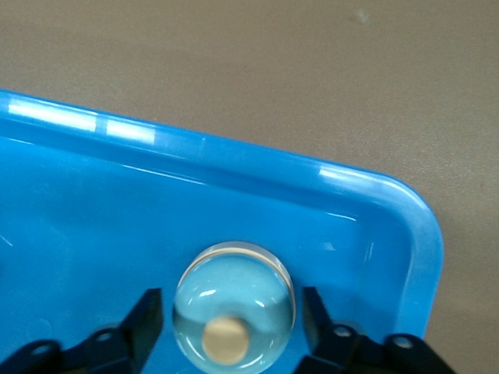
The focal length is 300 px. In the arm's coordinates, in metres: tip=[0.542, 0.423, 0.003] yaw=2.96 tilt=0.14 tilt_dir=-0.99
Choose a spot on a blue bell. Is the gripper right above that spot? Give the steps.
Blue bell: pixel (233, 300)
Spot straight below the gripper: (231, 297)
Offset right in the picture ~ 0.006 m
Offset up in the picture ~ 0.011 m
Picture right, in the arm's axes = (cos(yaw), sin(yaw)) = (cos(2.96), sin(2.96)) = (-0.984, 0.181)
Picture up, in the arm's axes = (-sin(yaw), cos(yaw)) = (-0.181, -0.984)
Move = offset right * picture right + offset up * picture up = 0.006 * (-0.984, 0.181) + 0.011 * (-0.181, -0.984) = (-0.008, -0.010) m
Goal = tip + move = (0.542, 0.423) + (-0.008, -0.010) = (0.534, 0.413) m
Length of the move = sqrt((-0.008)**2 + (-0.010)**2) = 0.013 m
Lined up (within 0.02 m)? 0.013 < 0.02, so yes
